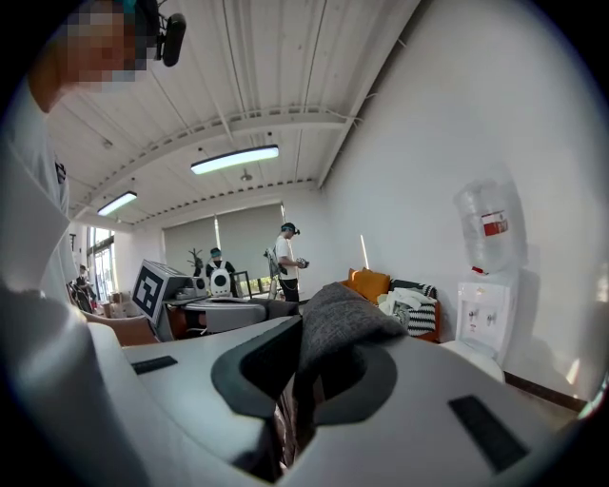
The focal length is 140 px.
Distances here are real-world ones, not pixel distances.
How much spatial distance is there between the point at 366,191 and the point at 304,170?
1630 mm

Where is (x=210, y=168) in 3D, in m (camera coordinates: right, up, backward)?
(-1.264, 1.003, -1.526)

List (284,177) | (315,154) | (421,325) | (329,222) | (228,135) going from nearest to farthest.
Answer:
(421,325), (228,135), (315,154), (284,177), (329,222)

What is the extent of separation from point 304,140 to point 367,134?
980mm

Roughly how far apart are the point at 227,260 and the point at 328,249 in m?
2.370

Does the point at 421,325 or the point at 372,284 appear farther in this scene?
the point at 372,284

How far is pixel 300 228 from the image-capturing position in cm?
327.1

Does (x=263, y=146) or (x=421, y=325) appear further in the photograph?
(x=263, y=146)

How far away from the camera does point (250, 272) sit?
3.127m

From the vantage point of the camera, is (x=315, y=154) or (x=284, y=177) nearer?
(x=315, y=154)

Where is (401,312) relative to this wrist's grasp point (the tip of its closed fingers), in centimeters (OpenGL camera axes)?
(70.4, -44.7, -79.9)

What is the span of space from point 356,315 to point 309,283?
3179 millimetres

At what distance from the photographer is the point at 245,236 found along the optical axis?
3.210 m

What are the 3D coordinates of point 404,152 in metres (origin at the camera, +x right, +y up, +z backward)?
(0.888, 0.854, -1.028)

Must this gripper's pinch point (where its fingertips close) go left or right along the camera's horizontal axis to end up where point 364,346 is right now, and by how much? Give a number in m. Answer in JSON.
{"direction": "right", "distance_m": 0.034}

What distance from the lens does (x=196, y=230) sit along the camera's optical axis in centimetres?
303.0

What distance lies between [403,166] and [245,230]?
322.4cm

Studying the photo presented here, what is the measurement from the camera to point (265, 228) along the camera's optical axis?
129.35 inches

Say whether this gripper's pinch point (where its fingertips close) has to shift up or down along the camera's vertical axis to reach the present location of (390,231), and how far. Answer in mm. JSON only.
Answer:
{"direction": "up", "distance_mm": 213}

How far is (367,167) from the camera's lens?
1.640 m

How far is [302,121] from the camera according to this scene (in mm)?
1416

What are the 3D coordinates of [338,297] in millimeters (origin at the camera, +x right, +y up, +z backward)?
(22, -38, -101)

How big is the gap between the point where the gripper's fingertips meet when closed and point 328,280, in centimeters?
317.4

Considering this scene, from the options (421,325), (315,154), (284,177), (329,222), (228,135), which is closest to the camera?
(421,325)

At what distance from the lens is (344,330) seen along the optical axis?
0.066 meters

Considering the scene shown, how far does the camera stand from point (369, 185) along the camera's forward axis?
1.685m

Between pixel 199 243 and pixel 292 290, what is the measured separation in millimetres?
2658
